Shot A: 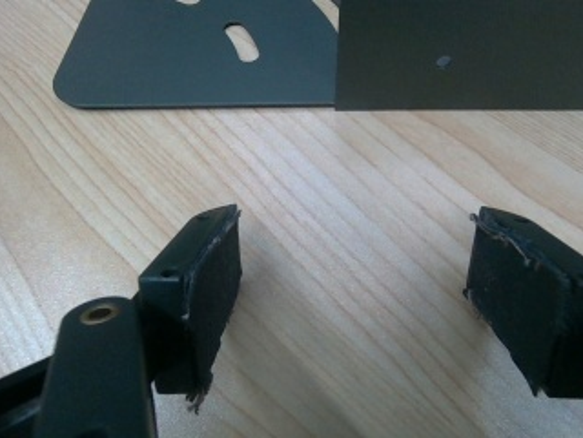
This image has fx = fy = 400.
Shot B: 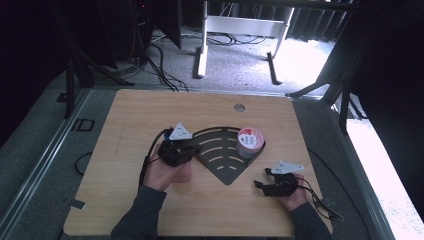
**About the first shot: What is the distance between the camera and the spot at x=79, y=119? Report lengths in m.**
0.141 metres

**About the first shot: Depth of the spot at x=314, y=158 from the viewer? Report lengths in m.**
0.127 metres

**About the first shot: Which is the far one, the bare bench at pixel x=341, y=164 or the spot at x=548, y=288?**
the bare bench at pixel x=341, y=164

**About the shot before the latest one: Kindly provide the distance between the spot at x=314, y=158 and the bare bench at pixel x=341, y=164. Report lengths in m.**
0.009 metres

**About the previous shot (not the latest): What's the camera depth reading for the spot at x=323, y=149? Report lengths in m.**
0.128 metres

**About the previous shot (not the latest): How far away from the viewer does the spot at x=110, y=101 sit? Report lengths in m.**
0.142 metres

